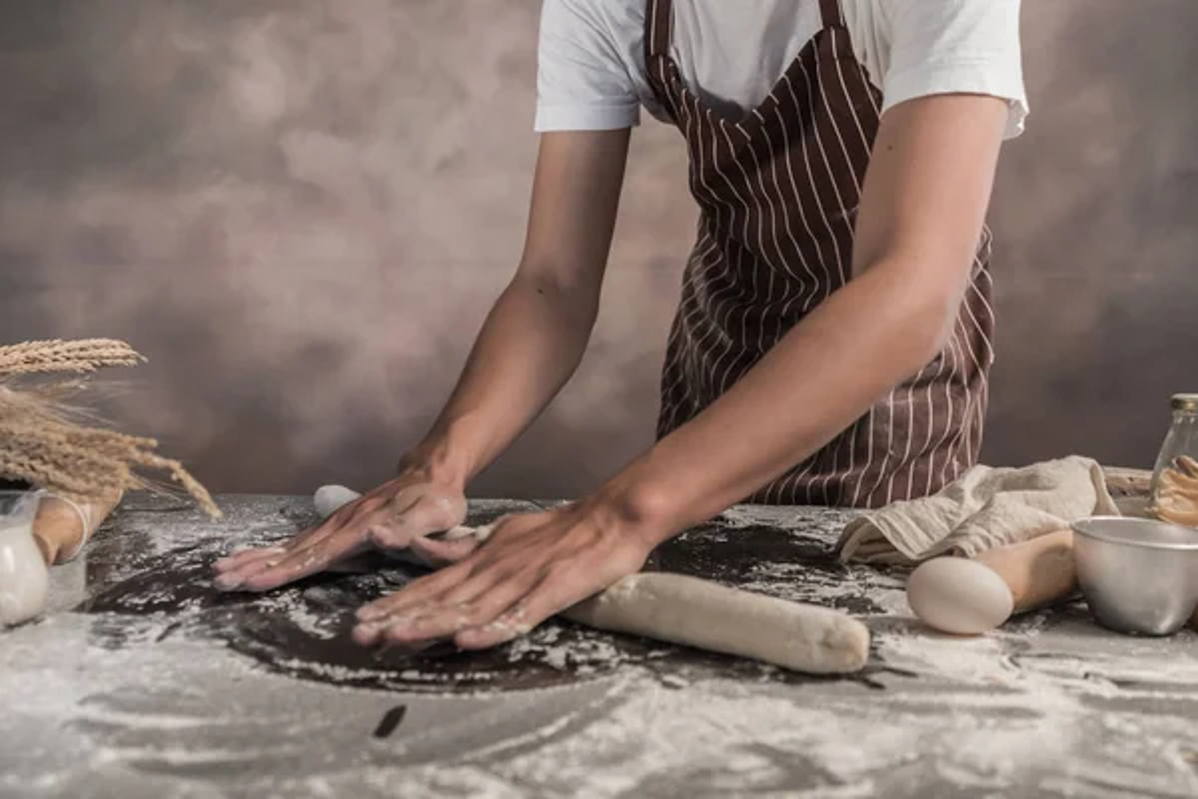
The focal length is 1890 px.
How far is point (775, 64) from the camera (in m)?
1.367
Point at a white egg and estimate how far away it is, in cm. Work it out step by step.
Location: (959, 596)
Opposite edges: (907, 586), (1013, 608)
Apparent size = √((1013 - 907)² + (608 - 586)²) = 108 px
True size ≈ 5.7 cm
Distance from the camera = focal length · true size / apparent size = 1890 · 5.7 / 108 = 99.8 cm
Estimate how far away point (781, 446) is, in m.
1.095
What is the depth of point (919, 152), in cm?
113.7
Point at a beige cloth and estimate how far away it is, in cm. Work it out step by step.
Location: (981, 512)
Opposite edges: (837, 548), (1105, 482)
Apparent size = √((1105 - 837)² + (548 - 482)²) = 276 px
True size ≈ 17.0 cm
Distance from the camera = focal length · true size / apparent size = 1890 · 17.0 / 276 = 116.4 cm
